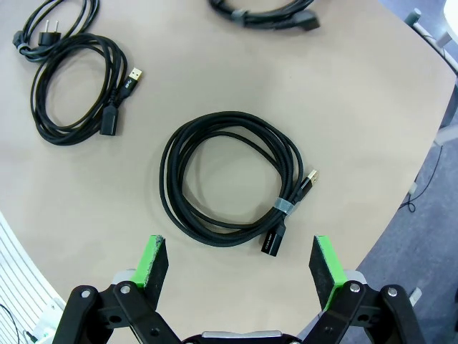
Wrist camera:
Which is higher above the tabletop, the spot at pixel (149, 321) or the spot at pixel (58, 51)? spot at pixel (149, 321)
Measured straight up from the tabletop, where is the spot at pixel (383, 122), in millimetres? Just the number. 0
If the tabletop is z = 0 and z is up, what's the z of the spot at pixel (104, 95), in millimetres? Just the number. 18
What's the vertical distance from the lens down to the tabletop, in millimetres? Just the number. 260
